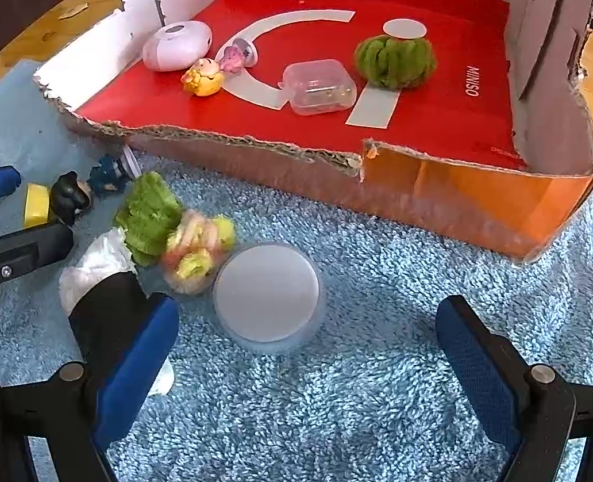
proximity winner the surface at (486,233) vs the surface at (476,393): the surface at (476,393)
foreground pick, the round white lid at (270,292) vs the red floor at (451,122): the round white lid
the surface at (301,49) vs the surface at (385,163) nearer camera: the surface at (385,163)
